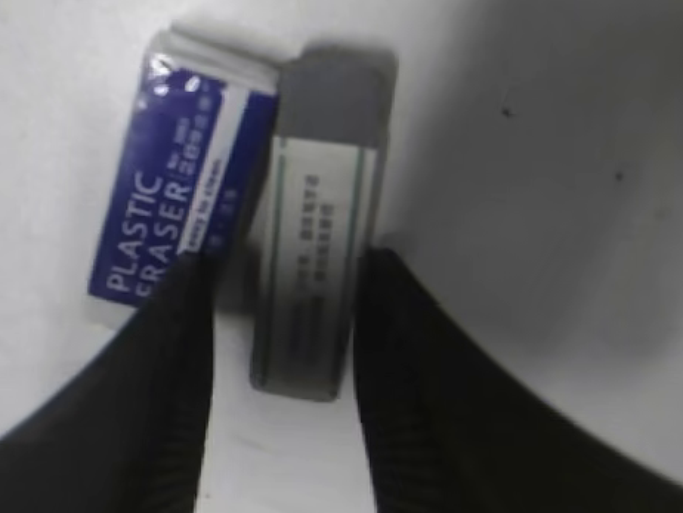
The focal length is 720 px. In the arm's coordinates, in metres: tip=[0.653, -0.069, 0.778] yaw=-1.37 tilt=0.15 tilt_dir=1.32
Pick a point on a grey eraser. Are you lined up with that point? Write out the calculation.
Grey eraser: at (317, 240)
Where the gripper would land: (286, 311)
Offset right in the picture: about 0.006 m
Offset up in the picture: about 0.019 m
Picture right, in the arm's axes = (cos(yaw), sin(yaw)) = (cos(-1.37), sin(-1.37)) = (0.199, -0.980)
Picture up, in the arm's axes = (-sin(yaw), cos(yaw)) = (0.980, 0.199)
Move = offset right * picture right + offset up * picture up = 0.006 * (0.199, -0.980) + 0.019 * (0.980, 0.199) = (0.020, -0.002) m
New position = tip + move = (0.653, -0.069) + (0.020, -0.002) = (0.673, -0.071) m
Distance to move = sqrt(0.020^2 + (-0.002)^2) = 0.02010 m
Lined up (within 0.02 m)? 0.02010 >= 0.02, so no
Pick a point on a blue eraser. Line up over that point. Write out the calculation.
Blue eraser: at (181, 195)
Where the gripper would land: (286, 311)
Offset right in the picture: about -0.014 m
Offset up in the picture: about 0.024 m
Picture right, in the arm's axes = (cos(yaw), sin(yaw)) = (cos(-1.37), sin(-1.37)) = (0.199, -0.980)
Picture up, in the arm's axes = (-sin(yaw), cos(yaw)) = (0.980, 0.199)
Move = offset right * picture right + offset up * picture up = -0.014 * (0.199, -0.980) + 0.024 * (0.980, 0.199) = (0.021, 0.018) m
New position = tip + move = (0.653, -0.069) + (0.021, 0.018) = (0.674, -0.051) m
Distance to move = sqrt(0.021^2 + 0.018^2) = 0.028 m
Lined up before moving (within 0.02 m)? 0.028 >= 0.02, so no
